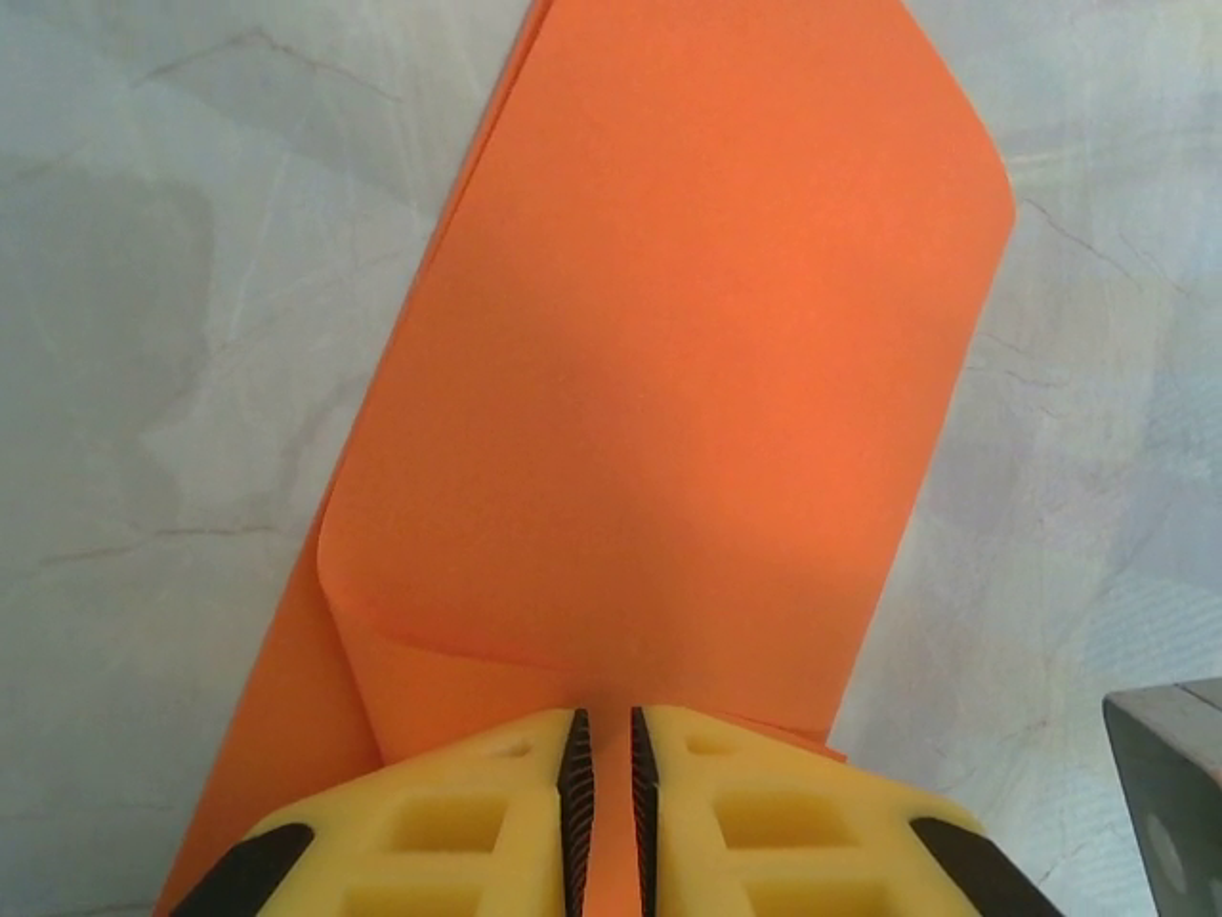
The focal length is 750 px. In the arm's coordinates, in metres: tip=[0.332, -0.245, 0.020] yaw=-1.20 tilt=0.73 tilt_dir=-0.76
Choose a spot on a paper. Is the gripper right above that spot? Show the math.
Paper: at (669, 383)
Going straight down, the gripper lands at: (592, 735)
Gap right in the image ≈ 0.012 m
Gap up in the image ≈ 0.044 m
Image right, in the arm's axes = (cos(yaw), sin(yaw)) = (cos(-1.20), sin(-1.20)) = (0.362, -0.932)
Image up, in the arm's axes = (-sin(yaw), cos(yaw)) = (0.932, 0.362)
Move = gap right · image right + gap up · image up = 0.012 · (0.362, -0.932) + 0.044 · (0.932, 0.362) = (0.045, 0.005) m
Target = tip + move = (0.332, -0.245) + (0.045, 0.005) = (0.377, -0.240) m
Distance to move = √(0.045² + 0.005²) = 0.045 m
Lined up (within 0.02 m)? 0.045 ≥ 0.02, so no
